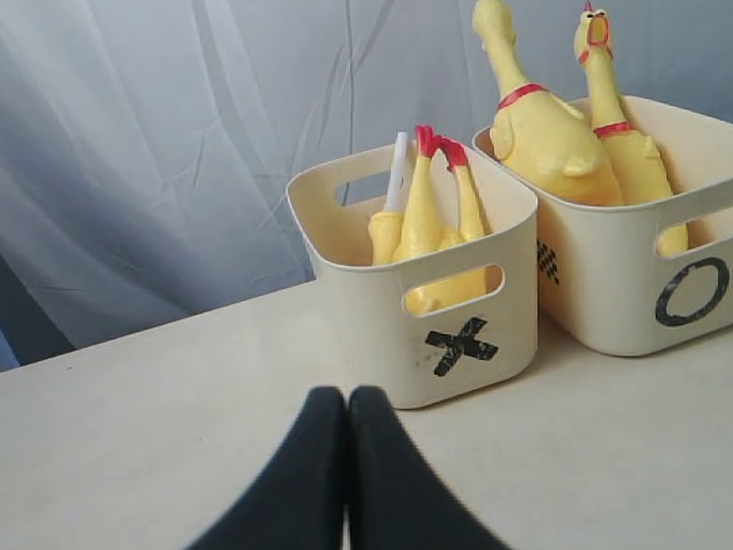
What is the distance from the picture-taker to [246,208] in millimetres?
882

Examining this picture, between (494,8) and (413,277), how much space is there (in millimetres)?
327

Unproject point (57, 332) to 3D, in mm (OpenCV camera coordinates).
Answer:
(-487, 90, 1047)

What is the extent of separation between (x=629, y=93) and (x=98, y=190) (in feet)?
2.359

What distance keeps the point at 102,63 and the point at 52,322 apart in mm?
460

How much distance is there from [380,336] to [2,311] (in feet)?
2.527

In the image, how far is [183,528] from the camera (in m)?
0.486

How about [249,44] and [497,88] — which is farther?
[497,88]

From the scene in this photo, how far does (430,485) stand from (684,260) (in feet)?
1.615

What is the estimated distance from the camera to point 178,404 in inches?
24.16

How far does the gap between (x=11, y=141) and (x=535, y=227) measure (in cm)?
65.7

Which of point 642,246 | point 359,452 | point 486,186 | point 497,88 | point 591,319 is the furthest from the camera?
point 497,88

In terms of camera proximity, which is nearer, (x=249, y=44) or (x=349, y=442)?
(x=349, y=442)

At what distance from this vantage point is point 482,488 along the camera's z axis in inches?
18.58

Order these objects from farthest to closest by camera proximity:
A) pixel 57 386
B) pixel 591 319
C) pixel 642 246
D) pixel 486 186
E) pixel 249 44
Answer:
1. pixel 249 44
2. pixel 57 386
3. pixel 486 186
4. pixel 591 319
5. pixel 642 246

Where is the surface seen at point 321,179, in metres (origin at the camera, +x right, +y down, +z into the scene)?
(-0.047, -0.097, 0.679)

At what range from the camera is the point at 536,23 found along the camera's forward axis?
836mm

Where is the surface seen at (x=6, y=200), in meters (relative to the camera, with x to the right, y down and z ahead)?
(-0.482, -0.100, 0.881)

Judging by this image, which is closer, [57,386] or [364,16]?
[57,386]

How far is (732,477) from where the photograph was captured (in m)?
0.446

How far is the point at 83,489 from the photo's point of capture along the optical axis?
0.540 meters

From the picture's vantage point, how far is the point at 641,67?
2.974 feet

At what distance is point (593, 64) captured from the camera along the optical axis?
25.10 inches
